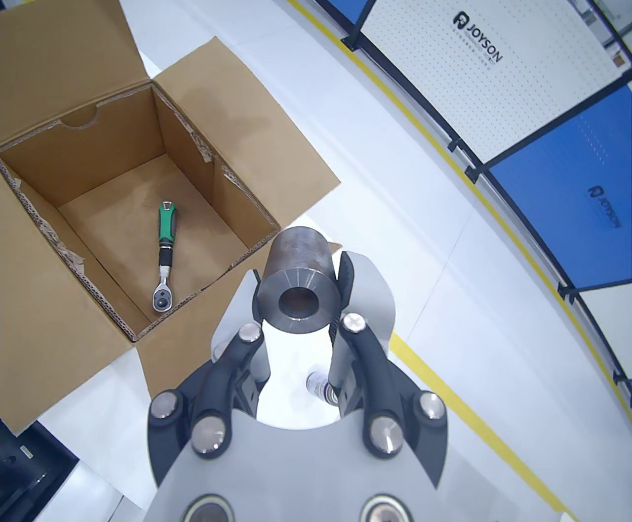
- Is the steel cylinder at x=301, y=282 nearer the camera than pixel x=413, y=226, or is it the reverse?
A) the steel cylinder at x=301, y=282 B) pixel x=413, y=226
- A)
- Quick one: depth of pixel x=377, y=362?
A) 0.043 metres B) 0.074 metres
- B)
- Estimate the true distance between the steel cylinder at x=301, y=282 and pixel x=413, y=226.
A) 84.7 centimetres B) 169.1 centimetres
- B)
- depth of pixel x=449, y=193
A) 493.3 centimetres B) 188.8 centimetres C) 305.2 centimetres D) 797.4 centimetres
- B)
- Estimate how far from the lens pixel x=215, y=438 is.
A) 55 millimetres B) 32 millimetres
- A)
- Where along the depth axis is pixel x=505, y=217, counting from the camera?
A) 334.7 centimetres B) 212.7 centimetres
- B)
